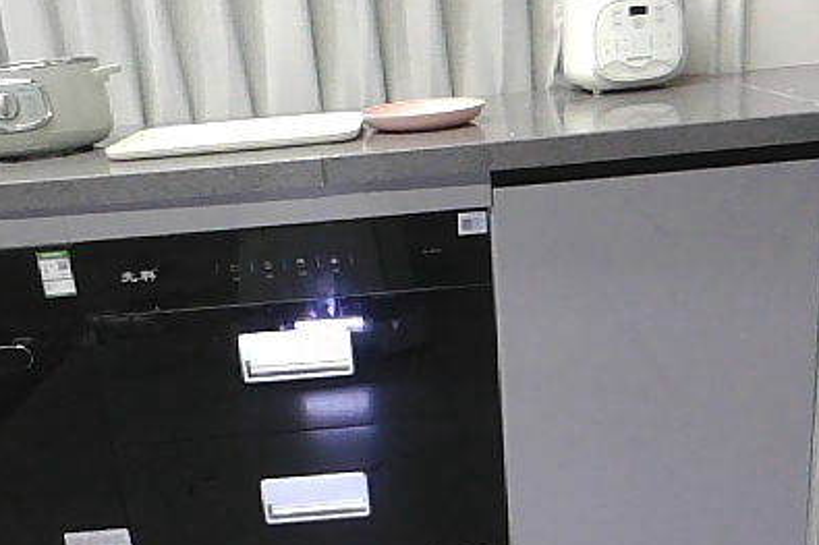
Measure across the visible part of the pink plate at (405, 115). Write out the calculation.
Physical size ≈ 17.1 cm
Edges: (365, 119), (479, 110)
Apparent size = √((479 - 365)² + (119 - 110)²) = 114 px
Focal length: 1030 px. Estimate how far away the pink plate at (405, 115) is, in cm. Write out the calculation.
Distance from the camera = focal length × physical size / apparent size = 1030 × 17.1 / 114 = 154.5 cm
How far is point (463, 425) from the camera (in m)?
1.553
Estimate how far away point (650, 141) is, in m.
1.379
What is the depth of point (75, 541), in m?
1.620
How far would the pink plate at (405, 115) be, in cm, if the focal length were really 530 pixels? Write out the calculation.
Distance from the camera = focal length × physical size / apparent size = 530 × 17.1 / 114 = 79.5 cm
